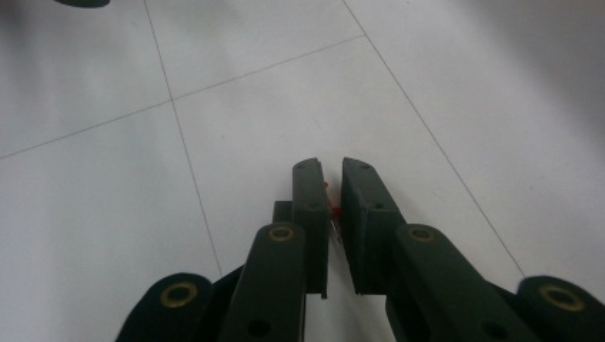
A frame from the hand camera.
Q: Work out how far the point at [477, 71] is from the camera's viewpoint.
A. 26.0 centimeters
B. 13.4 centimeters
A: B
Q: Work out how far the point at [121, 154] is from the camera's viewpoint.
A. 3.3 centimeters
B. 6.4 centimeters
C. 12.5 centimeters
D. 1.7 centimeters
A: C
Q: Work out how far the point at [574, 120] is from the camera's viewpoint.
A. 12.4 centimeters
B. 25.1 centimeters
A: A
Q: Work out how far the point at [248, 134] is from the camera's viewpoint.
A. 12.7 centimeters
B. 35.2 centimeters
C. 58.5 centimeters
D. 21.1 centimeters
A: A
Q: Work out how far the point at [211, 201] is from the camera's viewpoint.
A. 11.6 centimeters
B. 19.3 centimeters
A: A
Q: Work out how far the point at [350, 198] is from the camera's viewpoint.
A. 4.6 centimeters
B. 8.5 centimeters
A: B
